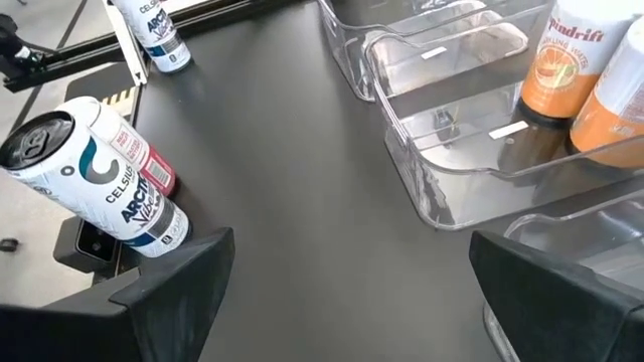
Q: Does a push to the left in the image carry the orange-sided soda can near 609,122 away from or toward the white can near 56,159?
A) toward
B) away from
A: A
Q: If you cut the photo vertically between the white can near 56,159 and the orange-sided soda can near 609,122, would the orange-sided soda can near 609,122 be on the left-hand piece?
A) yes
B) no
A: B
